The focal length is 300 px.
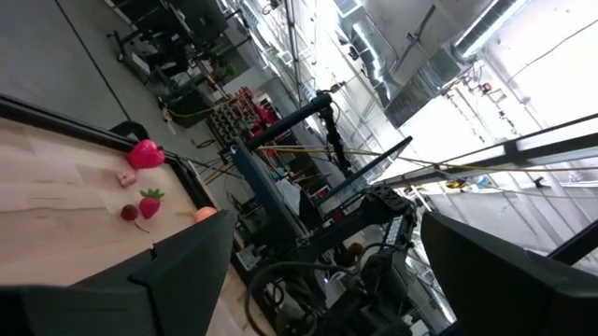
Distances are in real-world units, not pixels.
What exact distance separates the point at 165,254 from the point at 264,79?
4.77m

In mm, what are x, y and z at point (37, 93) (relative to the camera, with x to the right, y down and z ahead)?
(-1624, -476, 1842)

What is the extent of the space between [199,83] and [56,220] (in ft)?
13.07

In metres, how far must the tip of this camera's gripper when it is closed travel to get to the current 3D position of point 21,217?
0.37

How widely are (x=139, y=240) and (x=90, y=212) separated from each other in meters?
0.09

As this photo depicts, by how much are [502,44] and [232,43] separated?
3363 mm

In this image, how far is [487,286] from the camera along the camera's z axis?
0.07 m

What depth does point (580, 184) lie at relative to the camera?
2.73 meters

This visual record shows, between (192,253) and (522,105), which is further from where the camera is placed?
(522,105)

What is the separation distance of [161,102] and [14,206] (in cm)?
389.0

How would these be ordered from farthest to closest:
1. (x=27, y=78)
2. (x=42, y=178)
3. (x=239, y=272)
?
1. (x=27, y=78)
2. (x=239, y=272)
3. (x=42, y=178)

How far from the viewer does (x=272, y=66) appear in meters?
4.72

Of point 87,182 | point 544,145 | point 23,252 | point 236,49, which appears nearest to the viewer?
point 23,252

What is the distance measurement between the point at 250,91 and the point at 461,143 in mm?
2861

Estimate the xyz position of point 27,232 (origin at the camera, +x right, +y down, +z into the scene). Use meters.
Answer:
(-0.284, 0.064, 0.310)

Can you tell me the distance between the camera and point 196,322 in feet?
0.25

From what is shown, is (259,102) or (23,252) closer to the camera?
(23,252)

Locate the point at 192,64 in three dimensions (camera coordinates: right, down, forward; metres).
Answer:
(-1.452, -1.409, 3.992)

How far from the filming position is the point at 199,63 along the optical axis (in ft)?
13.05

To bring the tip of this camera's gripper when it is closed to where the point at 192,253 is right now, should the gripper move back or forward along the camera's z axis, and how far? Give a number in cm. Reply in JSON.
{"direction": "back", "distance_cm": 3.6}

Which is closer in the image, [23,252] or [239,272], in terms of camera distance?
[23,252]

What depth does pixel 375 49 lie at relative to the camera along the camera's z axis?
13.089ft

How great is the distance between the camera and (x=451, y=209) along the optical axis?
4.60 metres

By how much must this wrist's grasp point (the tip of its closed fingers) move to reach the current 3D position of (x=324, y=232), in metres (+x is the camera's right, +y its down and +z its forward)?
(0.045, 0.129, 0.613)

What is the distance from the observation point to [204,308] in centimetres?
8.2

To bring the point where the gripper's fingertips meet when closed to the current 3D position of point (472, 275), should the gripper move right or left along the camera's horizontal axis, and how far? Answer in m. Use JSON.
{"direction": "right", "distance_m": 0.035}

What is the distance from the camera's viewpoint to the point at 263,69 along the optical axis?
459.1 cm
